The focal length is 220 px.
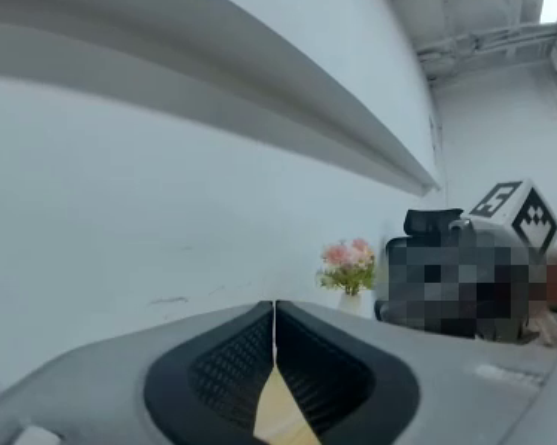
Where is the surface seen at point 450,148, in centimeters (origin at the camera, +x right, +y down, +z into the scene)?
(271.5, -109.9, 289.0)

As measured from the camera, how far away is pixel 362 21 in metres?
0.71

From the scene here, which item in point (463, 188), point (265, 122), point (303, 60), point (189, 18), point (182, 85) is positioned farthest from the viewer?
point (463, 188)

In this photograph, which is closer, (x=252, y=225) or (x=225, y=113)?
(x=225, y=113)

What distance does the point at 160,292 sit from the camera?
384 mm

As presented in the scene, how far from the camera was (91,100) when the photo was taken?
271mm

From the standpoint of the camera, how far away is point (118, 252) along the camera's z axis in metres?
0.33

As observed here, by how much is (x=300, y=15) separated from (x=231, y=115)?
0.29 metres

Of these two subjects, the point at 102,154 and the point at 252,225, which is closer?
the point at 102,154

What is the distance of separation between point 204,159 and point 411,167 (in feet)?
5.27

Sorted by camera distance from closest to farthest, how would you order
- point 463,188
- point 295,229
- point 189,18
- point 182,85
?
point 189,18 < point 182,85 < point 295,229 < point 463,188

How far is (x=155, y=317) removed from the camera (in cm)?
37.8

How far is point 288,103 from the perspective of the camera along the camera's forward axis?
0.61 meters

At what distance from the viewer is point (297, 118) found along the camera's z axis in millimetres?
647

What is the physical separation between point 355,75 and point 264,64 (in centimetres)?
32.4

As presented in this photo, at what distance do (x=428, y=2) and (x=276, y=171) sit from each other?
2.84 m

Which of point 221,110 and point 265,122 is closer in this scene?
point 221,110

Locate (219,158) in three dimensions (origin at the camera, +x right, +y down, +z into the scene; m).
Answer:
(-0.128, -0.137, 0.462)

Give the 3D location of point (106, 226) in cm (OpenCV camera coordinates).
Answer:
(-27.7, 1.4, 31.5)

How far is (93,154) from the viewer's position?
28.8 centimetres

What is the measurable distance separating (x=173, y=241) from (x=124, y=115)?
0.801ft

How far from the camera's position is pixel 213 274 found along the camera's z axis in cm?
46.7

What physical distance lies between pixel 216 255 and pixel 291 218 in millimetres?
253
